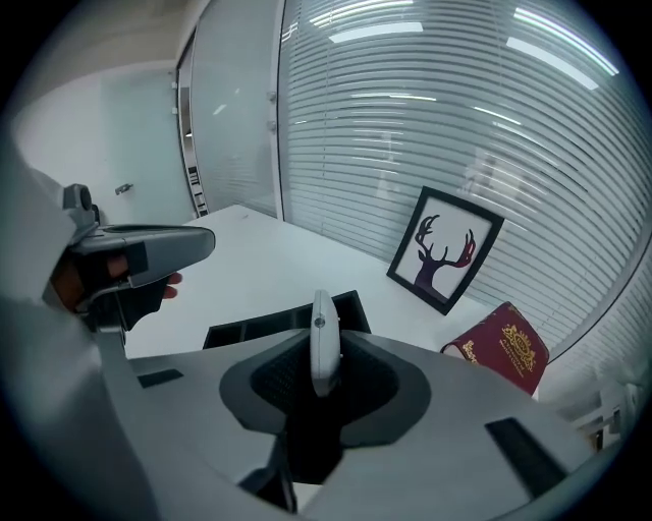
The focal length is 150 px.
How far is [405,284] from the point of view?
31.6cm

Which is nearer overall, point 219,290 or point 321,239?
point 219,290

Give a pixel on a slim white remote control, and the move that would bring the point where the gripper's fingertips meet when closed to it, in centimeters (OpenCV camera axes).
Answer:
(321, 331), offset (0.3, -0.6, -1.2)

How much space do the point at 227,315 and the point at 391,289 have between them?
35.1 centimetres

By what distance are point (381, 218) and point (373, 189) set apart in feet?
0.239

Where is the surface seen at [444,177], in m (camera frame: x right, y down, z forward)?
(0.232, -0.160, 0.240)

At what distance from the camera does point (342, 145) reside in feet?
1.069

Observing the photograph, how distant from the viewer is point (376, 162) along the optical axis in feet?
1.002

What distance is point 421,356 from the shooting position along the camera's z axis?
0.062 m

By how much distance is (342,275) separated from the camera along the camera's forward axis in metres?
0.365

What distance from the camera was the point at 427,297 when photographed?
28.6 centimetres

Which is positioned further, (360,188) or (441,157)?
(360,188)

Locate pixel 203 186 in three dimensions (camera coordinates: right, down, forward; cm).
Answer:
(-109.4, -63.5, 107.2)

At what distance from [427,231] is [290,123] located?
470 mm

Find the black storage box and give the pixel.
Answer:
(267,329)

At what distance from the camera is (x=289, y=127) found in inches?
14.72

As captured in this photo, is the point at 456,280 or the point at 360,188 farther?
the point at 360,188

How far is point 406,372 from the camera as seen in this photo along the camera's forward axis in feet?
0.171

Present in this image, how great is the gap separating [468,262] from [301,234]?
46.1 cm
